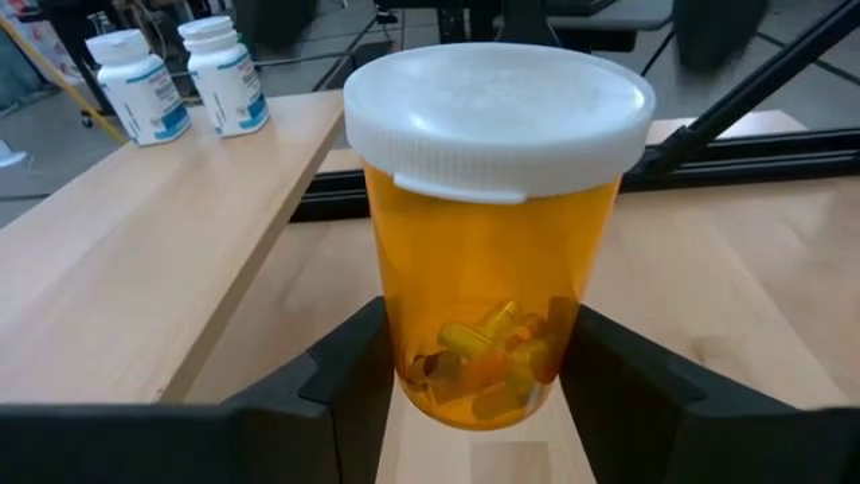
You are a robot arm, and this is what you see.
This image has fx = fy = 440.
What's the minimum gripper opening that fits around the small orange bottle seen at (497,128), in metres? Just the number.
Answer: 0.040
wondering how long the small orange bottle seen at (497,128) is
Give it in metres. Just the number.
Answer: 0.071
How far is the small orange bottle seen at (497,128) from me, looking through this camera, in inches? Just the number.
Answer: 2.2
